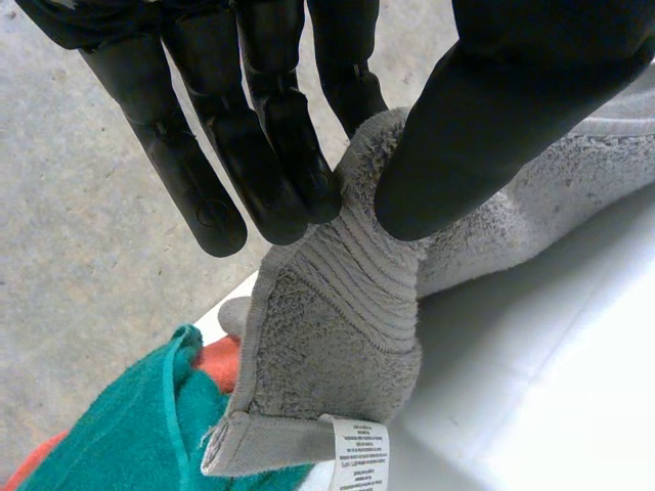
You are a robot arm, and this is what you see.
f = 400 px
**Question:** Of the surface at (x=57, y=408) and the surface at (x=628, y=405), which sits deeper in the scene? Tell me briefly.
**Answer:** I think the surface at (x=57, y=408).

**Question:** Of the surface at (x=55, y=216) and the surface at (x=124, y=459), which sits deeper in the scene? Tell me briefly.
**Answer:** I think the surface at (x=55, y=216).

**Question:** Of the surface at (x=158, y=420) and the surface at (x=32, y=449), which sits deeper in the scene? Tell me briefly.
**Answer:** I think the surface at (x=32, y=449).

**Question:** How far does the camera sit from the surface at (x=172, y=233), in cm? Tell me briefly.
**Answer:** Close to 64.1 cm.

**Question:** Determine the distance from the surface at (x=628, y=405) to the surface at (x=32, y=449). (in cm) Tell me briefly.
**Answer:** Close to 70.9 cm.

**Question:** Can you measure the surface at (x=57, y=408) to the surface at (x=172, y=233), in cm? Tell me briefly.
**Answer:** My estimate is 30.0 cm.

